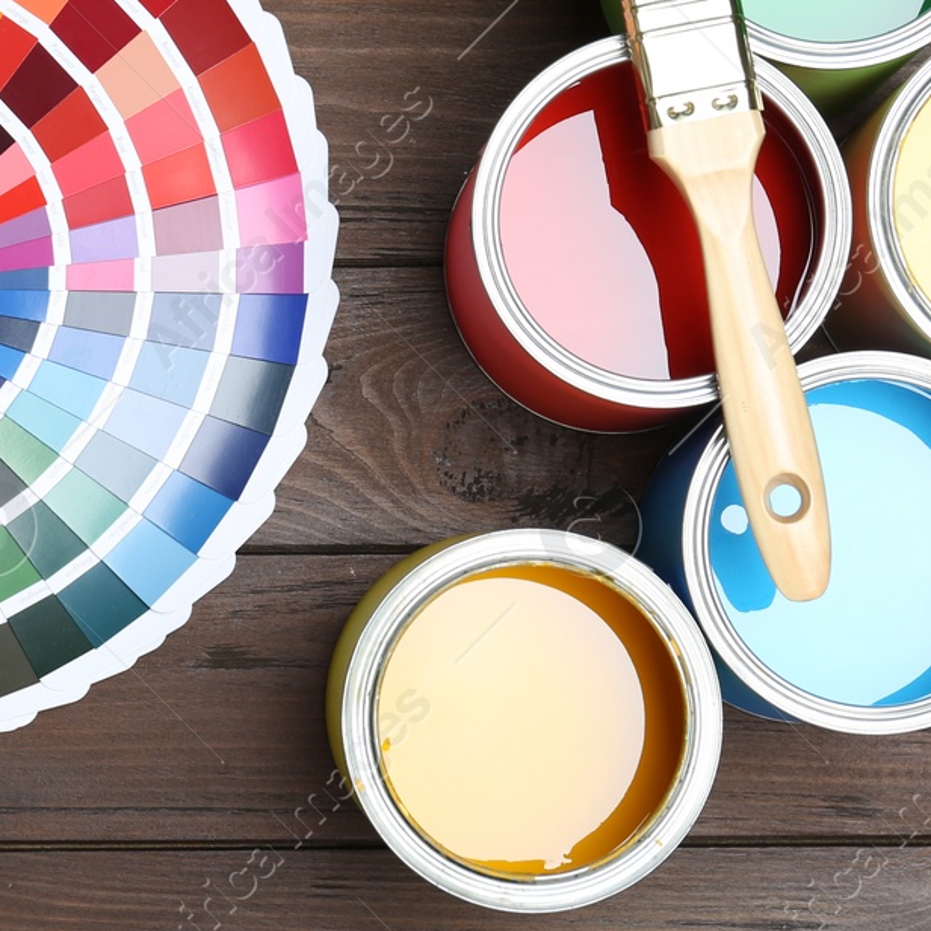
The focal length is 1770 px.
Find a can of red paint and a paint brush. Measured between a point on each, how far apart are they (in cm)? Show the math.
Can of red paint: pixel (626, 245), depth ≈ 48.0 cm
Paint brush: pixel (715, 165), depth ≈ 44.7 cm
Difference in the image plane ≈ 2.6 cm
Depth difference = 48.0 − 44.7 = 3.3 cm
Distance = √(difference in the image plane² + depth difference²) = √(2.6² + 3.3²) = 4.2 cm
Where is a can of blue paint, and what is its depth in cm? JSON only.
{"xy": [893, 555], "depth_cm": 48.5}
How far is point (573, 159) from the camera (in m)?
0.48
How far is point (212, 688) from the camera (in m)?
0.52
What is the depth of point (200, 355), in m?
0.52
